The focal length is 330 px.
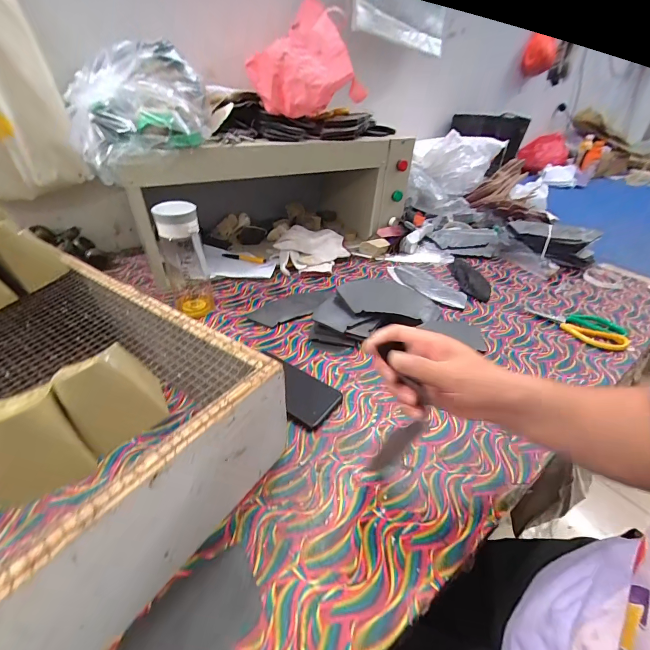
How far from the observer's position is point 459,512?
0.367 metres

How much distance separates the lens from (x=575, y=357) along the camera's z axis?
59.8 cm

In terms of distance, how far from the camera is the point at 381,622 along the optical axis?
0.289 metres

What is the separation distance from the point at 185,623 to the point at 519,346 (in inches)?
24.67

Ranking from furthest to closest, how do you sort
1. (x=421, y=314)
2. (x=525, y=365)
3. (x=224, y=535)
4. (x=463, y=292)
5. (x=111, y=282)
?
(x=463, y=292) > (x=421, y=314) > (x=525, y=365) > (x=111, y=282) > (x=224, y=535)

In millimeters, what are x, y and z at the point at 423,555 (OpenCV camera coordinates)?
(99, 232, 333)

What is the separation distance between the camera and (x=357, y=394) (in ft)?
1.647

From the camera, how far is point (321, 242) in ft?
2.839

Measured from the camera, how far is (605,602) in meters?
0.271

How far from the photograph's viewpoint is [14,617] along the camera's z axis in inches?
7.48

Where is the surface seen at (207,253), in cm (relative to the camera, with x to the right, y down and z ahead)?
(-29.6, -17.9, 83.2)

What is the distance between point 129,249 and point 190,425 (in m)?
0.754

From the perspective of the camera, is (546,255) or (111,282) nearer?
(111,282)

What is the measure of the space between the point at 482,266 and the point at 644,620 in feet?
2.654

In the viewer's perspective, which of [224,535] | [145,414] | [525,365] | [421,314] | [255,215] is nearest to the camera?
[145,414]

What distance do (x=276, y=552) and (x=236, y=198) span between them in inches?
34.52

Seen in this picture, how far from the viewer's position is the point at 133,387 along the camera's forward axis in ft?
0.846

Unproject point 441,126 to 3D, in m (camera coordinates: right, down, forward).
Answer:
(0.723, -1.234, 2.053)

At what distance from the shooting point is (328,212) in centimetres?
105.1

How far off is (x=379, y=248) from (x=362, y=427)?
1.866ft

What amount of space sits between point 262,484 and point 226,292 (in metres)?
0.461

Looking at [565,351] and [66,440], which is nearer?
[66,440]

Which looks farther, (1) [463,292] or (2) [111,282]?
(1) [463,292]
